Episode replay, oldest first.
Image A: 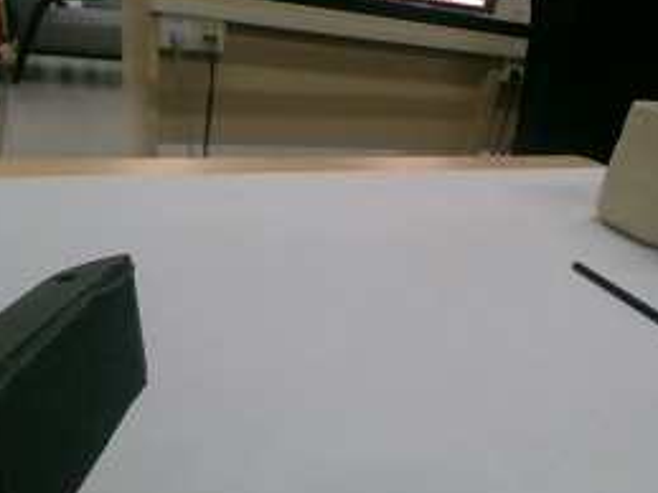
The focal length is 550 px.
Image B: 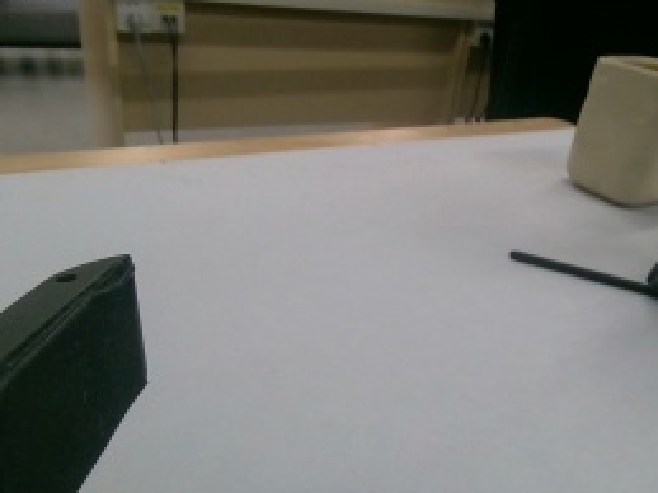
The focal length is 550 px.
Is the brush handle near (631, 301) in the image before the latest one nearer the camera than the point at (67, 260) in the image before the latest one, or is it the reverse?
the point at (67, 260) in the image before the latest one
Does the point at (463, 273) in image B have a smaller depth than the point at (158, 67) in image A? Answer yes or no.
yes
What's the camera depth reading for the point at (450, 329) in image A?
30.5 cm
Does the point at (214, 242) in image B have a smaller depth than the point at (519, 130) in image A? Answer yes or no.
yes
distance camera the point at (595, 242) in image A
44.8 cm
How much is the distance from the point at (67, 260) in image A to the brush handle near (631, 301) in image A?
35.5 cm
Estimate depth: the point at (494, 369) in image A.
27.4 cm
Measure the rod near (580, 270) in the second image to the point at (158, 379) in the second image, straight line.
26.0 cm
